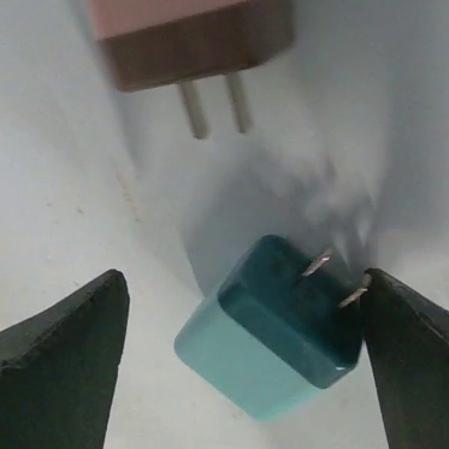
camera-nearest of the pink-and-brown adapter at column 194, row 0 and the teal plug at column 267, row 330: pink-and-brown adapter
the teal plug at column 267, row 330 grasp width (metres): 0.039
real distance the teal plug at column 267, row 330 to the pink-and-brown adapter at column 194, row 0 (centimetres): 8.1
